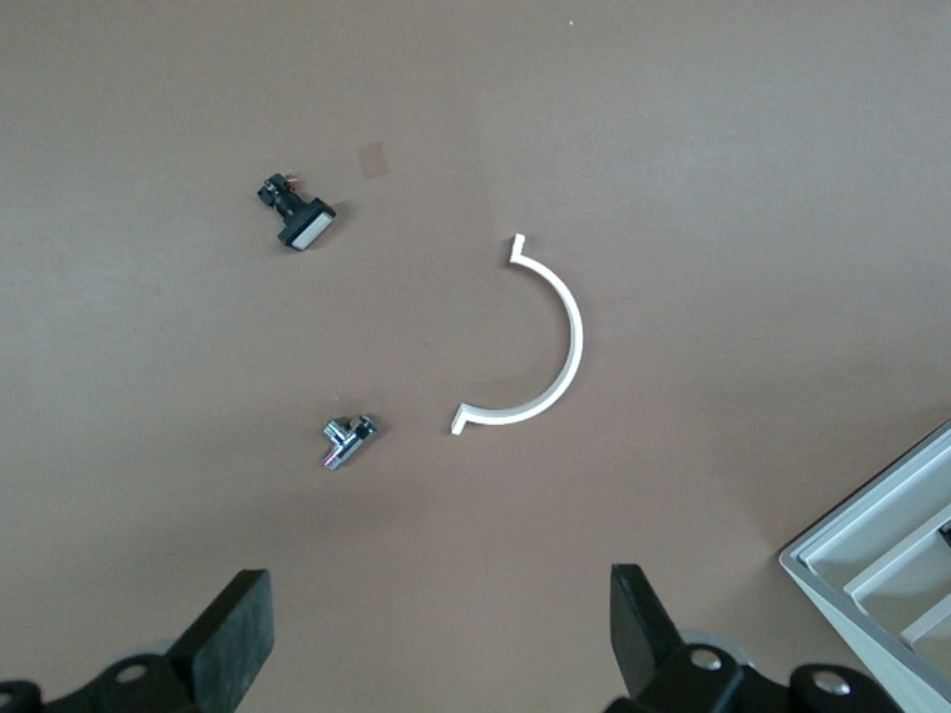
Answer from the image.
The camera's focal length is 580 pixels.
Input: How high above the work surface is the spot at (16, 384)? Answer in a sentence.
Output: It's 0.000 meters up.
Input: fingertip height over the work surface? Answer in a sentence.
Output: The tips are 0.392 meters up.
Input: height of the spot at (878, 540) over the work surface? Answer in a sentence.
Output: It's 0.032 meters up.
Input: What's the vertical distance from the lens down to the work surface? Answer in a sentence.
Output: The camera is at 0.546 meters.
